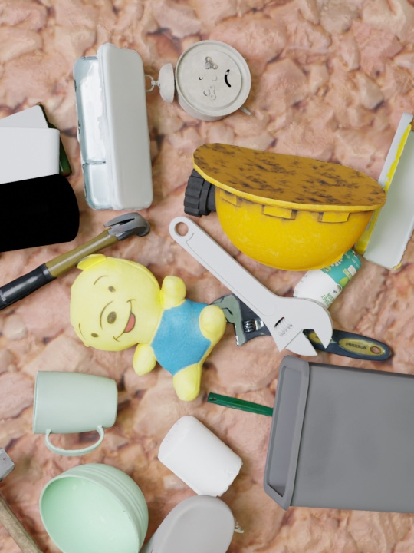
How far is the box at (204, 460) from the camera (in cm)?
95.9
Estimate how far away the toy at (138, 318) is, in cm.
94.1
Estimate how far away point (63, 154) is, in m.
0.947
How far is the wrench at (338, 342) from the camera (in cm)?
100.3
